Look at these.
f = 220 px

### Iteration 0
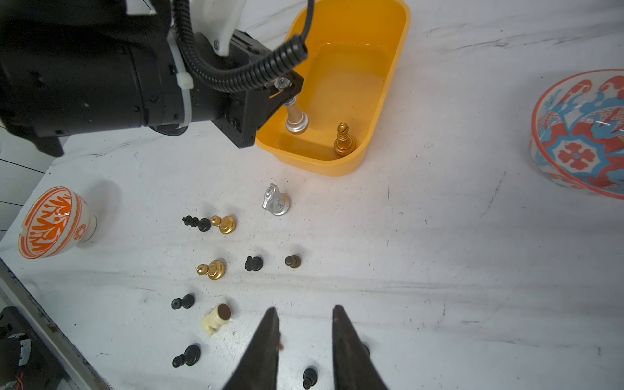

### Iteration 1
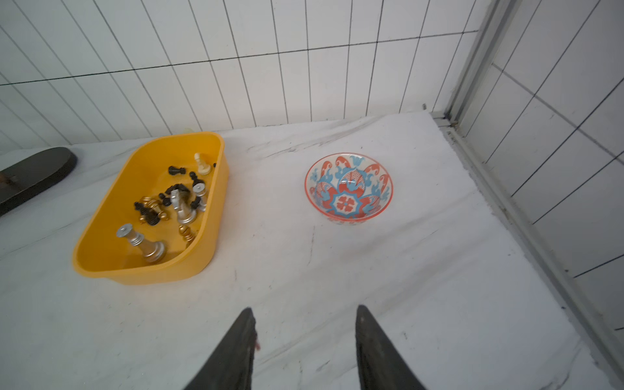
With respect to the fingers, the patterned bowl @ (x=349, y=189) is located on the right.
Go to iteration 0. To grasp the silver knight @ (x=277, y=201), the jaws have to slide left.
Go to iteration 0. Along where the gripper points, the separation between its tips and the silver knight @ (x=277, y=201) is 19 cm.
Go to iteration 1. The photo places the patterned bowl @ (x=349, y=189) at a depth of 36 cm.
